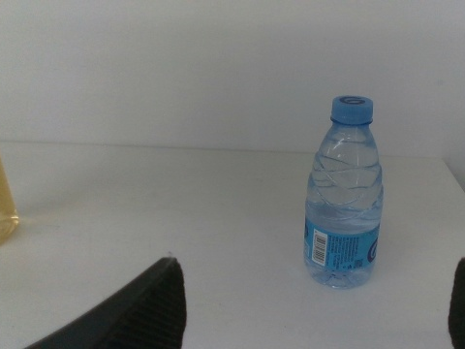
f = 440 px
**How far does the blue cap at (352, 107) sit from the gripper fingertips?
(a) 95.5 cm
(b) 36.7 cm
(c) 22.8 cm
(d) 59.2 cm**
c

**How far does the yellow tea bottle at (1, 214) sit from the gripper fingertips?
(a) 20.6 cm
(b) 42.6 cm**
b

